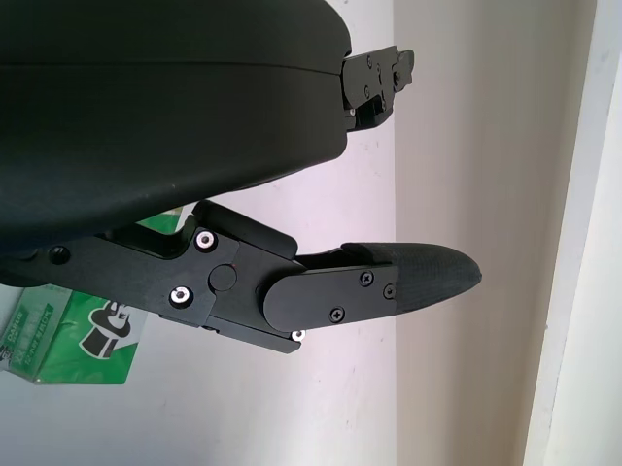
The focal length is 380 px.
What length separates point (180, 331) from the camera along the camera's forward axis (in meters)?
0.156

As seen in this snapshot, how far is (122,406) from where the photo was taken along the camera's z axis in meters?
0.138

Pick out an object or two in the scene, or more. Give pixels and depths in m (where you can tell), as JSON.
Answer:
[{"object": "carton", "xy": [72, 336], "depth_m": 0.101}, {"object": "pale wall", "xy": [485, 146]}]

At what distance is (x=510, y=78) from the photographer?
290 millimetres

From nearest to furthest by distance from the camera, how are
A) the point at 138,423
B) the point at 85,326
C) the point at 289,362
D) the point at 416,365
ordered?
the point at 85,326, the point at 138,423, the point at 289,362, the point at 416,365

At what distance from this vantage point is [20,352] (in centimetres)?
9.8

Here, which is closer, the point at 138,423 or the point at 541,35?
the point at 138,423

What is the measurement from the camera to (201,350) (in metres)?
0.167

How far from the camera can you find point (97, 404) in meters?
0.130

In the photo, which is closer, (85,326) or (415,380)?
(85,326)

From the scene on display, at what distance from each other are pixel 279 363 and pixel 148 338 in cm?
9.1

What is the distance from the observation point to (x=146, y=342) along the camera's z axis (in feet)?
0.472

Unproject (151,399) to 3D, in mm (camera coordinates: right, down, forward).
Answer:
(-62, 66, 148)

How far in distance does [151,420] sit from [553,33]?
1.107 feet

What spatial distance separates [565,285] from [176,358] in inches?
12.01

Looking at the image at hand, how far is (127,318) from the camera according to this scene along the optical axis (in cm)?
11.4

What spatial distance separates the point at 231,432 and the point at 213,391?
29 millimetres

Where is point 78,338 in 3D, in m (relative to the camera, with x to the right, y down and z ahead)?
(-0.063, 0.030, 0.102)
